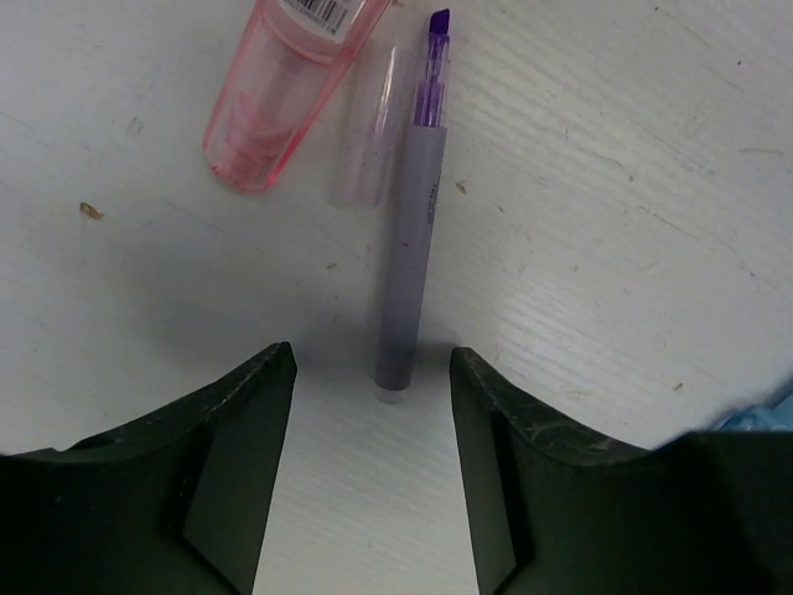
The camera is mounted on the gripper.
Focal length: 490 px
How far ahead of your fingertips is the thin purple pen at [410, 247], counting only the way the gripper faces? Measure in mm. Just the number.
13
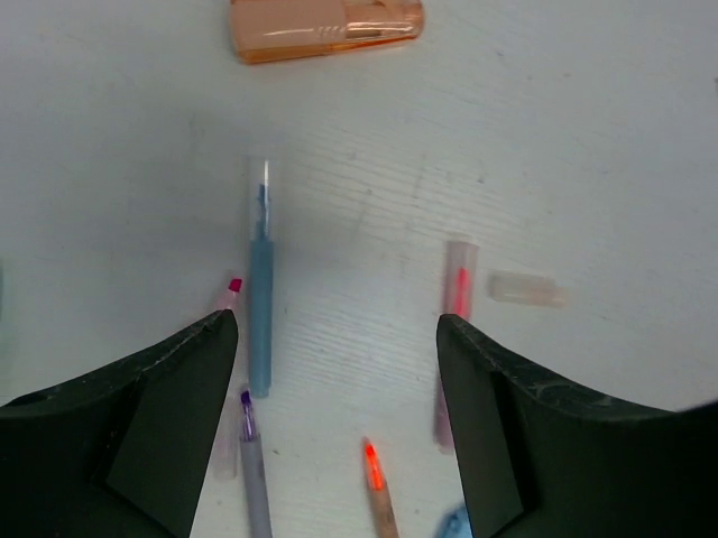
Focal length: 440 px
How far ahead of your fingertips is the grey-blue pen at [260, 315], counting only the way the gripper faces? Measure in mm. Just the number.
40
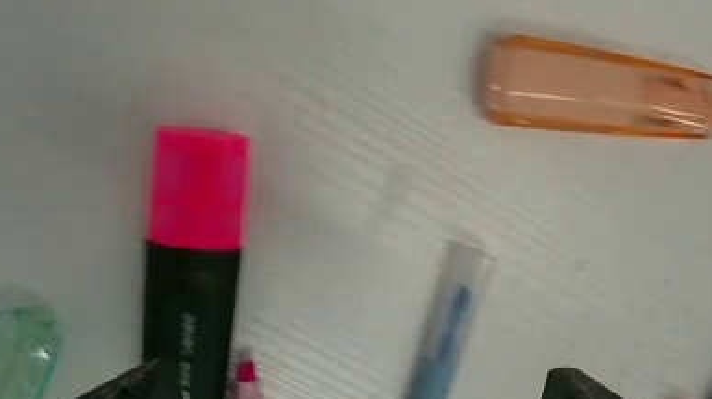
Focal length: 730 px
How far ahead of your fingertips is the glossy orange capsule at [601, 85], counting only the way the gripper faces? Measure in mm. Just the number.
113
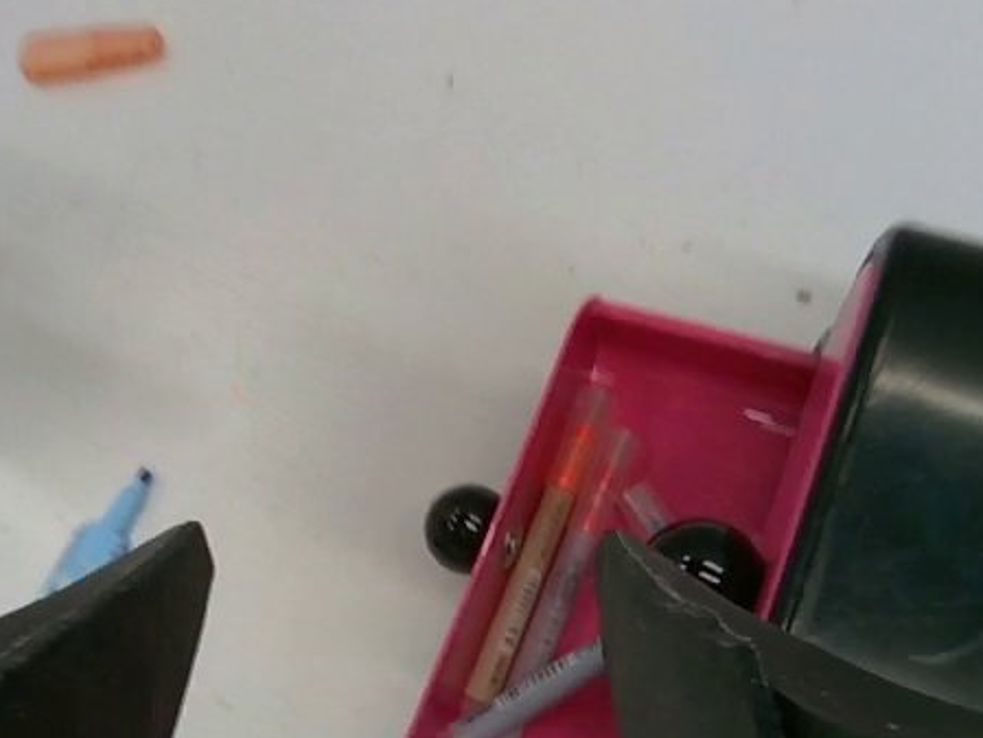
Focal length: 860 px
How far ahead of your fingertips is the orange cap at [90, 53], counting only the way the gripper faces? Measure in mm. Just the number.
392
